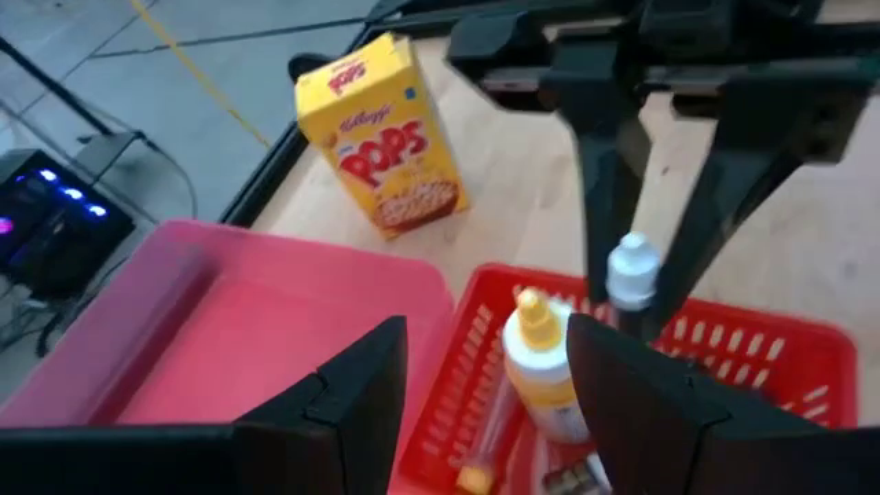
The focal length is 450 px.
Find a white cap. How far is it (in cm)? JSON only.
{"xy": [634, 259], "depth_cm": 13.5}
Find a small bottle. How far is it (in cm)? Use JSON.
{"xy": [532, 336], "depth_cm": 14.6}
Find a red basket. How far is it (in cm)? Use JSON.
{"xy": [780, 355], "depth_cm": 17.9}
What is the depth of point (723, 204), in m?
0.126
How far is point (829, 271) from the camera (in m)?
0.226
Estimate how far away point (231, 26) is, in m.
3.315
